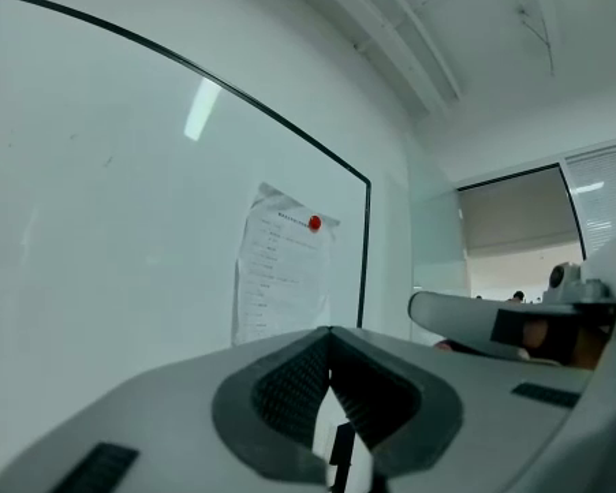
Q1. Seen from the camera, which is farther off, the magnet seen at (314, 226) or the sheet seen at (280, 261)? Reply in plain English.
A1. The magnet is deeper.

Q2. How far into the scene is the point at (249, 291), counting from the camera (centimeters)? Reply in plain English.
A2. About 33.1 cm.

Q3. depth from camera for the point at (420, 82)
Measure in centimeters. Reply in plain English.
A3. 146.7 cm or so.

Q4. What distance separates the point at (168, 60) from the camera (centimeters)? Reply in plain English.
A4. Around 24.9 cm.

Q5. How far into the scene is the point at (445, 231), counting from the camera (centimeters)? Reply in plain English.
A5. The camera is 115.9 cm from the point at (445, 231).

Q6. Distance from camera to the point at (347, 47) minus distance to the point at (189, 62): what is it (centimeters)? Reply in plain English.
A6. 103.1 cm more distance.

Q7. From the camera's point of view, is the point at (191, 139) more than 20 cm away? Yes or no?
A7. yes

